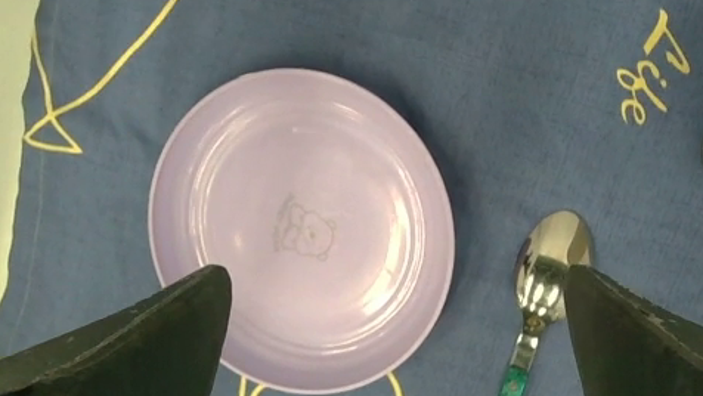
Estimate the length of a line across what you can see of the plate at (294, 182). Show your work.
Real size ≈ 19.9 cm
Edge pixels: (204, 98), (405, 359)
Size in the image = √((405 − 204)² + (359 − 98)²) = 329 px
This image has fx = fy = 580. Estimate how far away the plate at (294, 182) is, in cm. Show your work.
Depth = focal length × real size / size in the image = 580 × 19.9 / 329 = 35.1 cm
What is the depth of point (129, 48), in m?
0.379
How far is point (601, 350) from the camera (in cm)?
12.3
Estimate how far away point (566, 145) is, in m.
0.326
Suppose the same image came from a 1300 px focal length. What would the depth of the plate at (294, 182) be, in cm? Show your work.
Depth = focal length × real size / size in the image = 1300 × 19.9 / 329 = 78.6 cm
